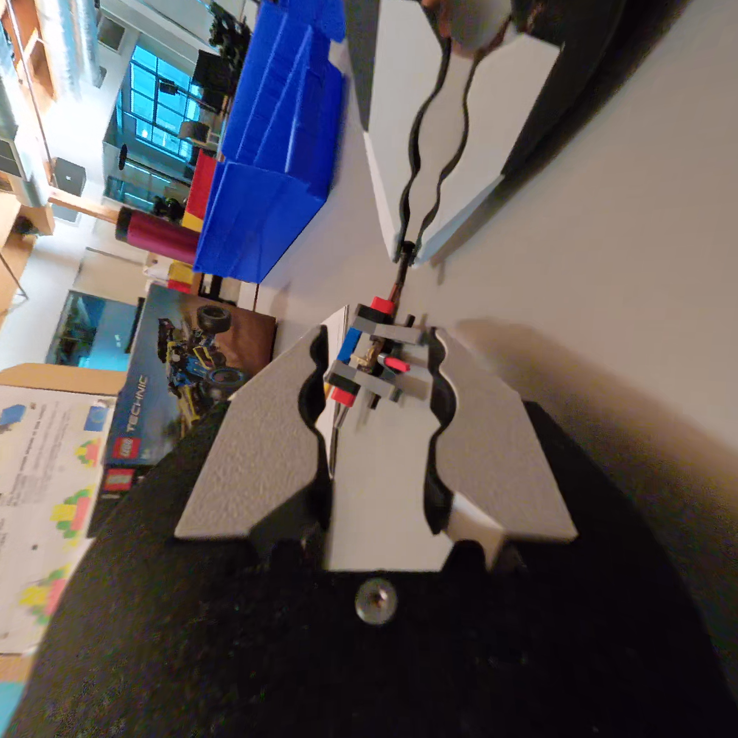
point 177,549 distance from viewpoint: 0.061 m
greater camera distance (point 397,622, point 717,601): Point 717,601
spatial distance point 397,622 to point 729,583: 0.089 m
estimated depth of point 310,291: 0.369 m
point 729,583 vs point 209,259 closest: Point 729,583
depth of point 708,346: 0.090 m
